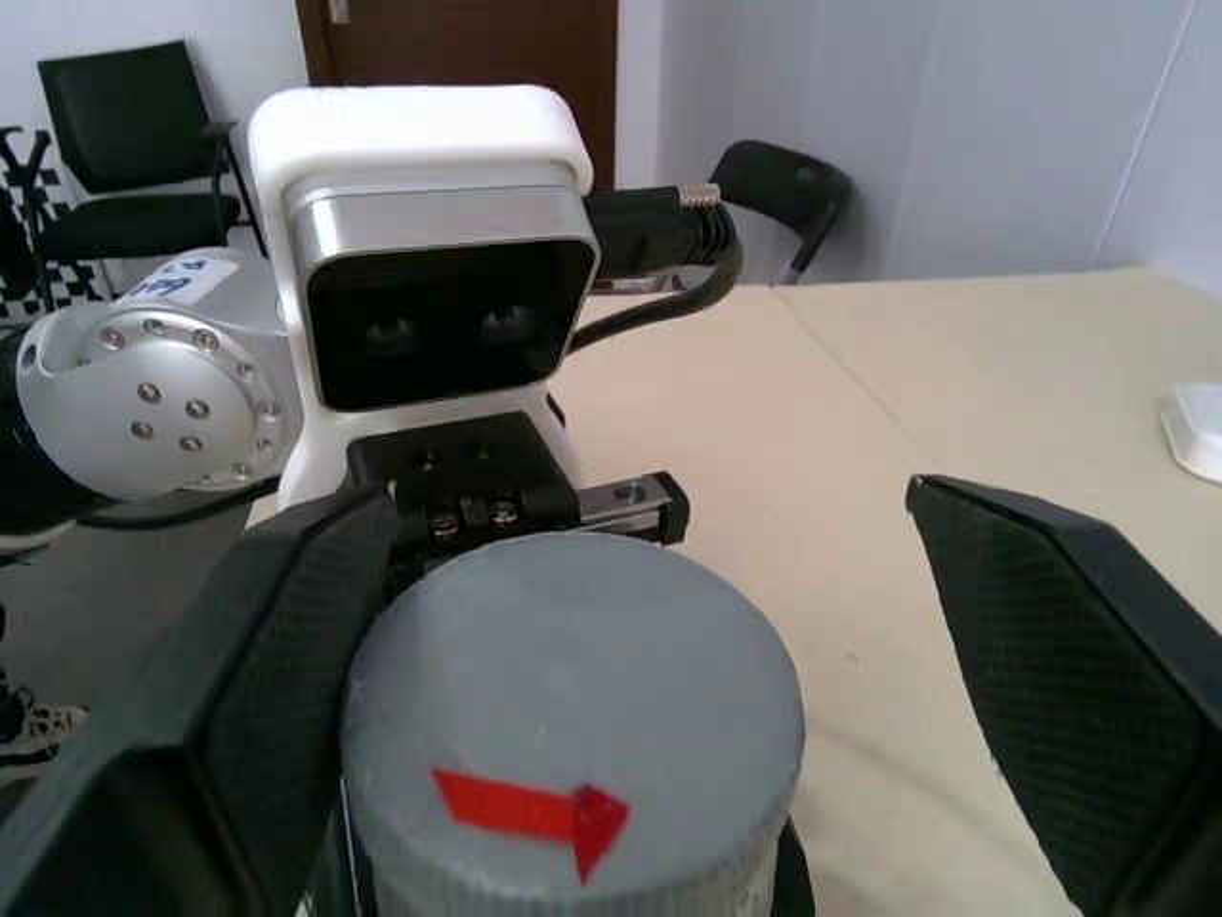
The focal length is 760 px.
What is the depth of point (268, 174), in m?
0.103
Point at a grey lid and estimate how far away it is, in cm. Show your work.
Pixel: (562, 663)
Endpoints: (344, 725), (802, 725)
Size in pixels = 802 - 344 = 458 px
True size ~ 4.6 cm
Distance = focal length * true size / size in pixels = 760 * 4.6 / 458 = 7.6 cm
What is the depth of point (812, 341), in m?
0.629
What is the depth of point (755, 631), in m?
0.086
